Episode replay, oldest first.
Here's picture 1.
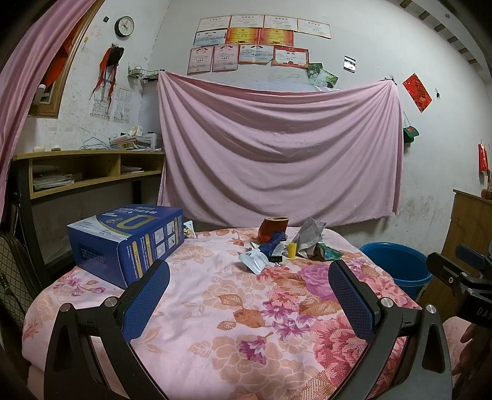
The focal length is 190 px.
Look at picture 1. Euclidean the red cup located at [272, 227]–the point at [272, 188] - 33.8 inches
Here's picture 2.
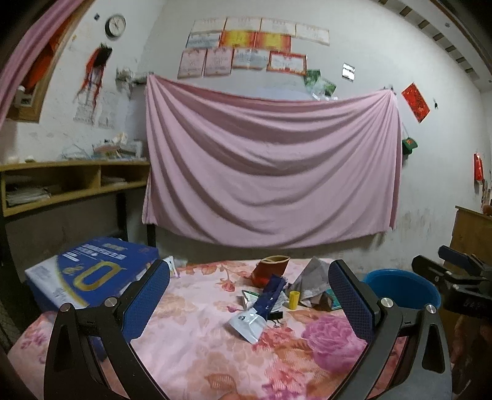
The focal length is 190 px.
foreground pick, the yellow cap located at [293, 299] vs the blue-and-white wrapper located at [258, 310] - the blue-and-white wrapper
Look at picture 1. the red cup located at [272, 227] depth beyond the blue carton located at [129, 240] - 7.9 inches
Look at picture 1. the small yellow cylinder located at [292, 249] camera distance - 13.8 inches
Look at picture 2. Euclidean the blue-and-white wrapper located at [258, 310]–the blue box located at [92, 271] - 8.7 inches
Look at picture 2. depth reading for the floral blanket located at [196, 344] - 6.9 inches
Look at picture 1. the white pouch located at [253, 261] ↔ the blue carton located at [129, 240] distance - 7.2 inches
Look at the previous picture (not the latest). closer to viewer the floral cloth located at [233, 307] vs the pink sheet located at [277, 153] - the floral cloth
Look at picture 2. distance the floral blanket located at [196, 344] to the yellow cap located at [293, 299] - 6.4 inches
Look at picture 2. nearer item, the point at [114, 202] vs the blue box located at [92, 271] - the blue box located at [92, 271]
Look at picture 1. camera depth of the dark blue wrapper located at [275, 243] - 12.8 inches
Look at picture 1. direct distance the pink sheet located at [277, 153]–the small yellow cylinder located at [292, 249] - 37.6 inches
